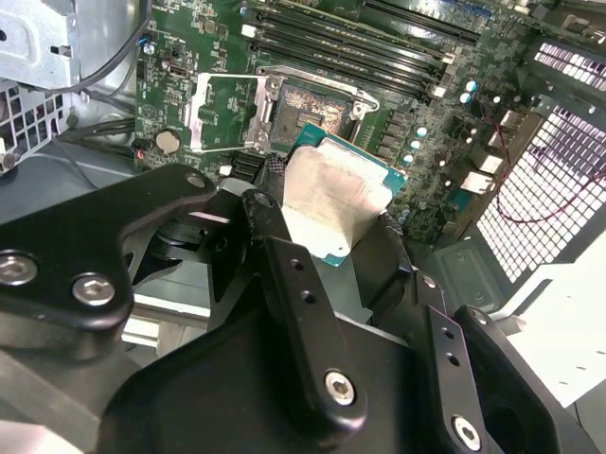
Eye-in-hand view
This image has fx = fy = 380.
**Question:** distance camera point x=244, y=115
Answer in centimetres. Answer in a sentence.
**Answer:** Point x=244, y=115 appears at a camera distance of 31.5 centimetres.

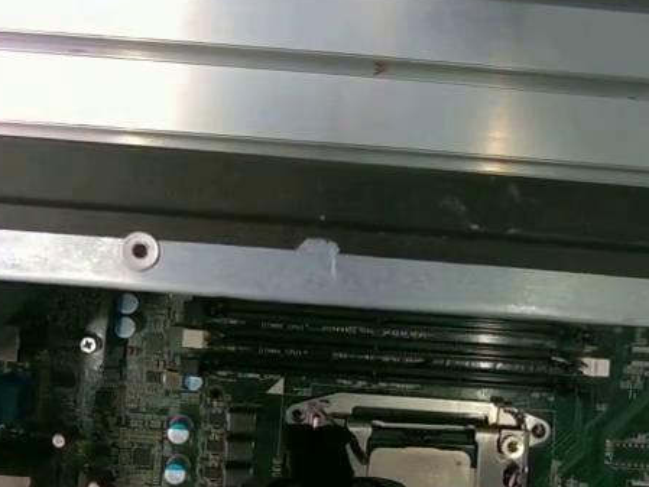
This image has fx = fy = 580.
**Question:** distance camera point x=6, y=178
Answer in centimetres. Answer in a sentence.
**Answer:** Point x=6, y=178 appears at a camera distance of 7.0 centimetres.

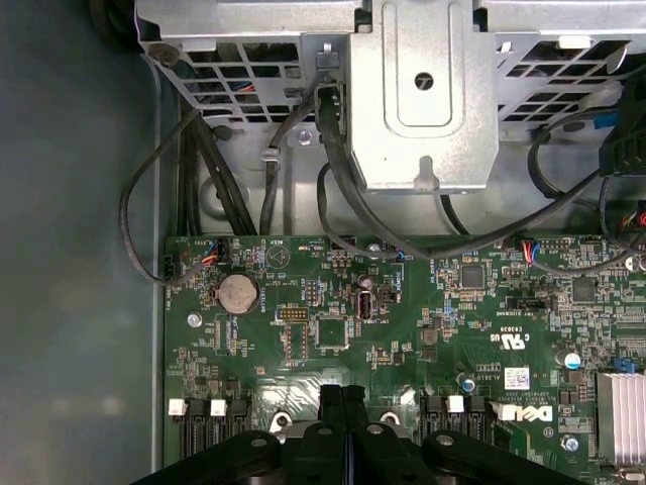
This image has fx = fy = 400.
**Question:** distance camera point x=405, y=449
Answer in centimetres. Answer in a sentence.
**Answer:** Point x=405, y=449 appears at a camera distance of 9.9 centimetres.

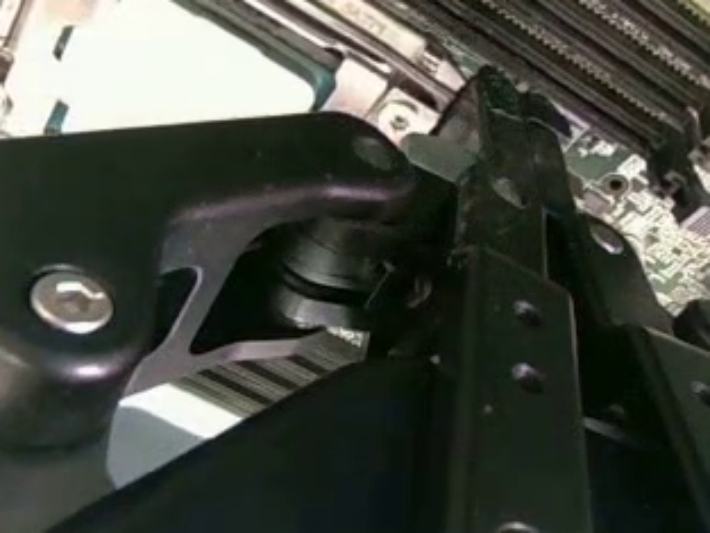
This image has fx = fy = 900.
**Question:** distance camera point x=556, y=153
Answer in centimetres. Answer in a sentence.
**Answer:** Point x=556, y=153 appears at a camera distance of 13.9 centimetres.

